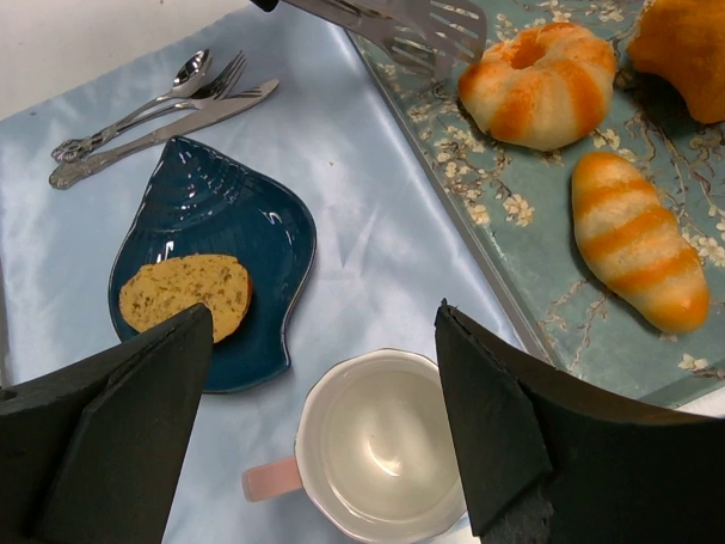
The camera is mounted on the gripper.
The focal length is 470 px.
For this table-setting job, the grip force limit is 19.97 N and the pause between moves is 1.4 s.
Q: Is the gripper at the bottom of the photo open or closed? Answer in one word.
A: Open
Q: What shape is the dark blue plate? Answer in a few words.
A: Like a seashell
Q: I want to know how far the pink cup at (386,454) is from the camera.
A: About 24.8cm.
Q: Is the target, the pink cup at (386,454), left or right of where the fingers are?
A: Right.
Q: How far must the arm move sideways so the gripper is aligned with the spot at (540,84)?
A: Right: 14.2cm.
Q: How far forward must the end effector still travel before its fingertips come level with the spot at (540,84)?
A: About 22.0cm.
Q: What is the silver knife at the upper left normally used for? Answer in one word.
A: Cutting
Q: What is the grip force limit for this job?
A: The grip force limit is 19.97 N.
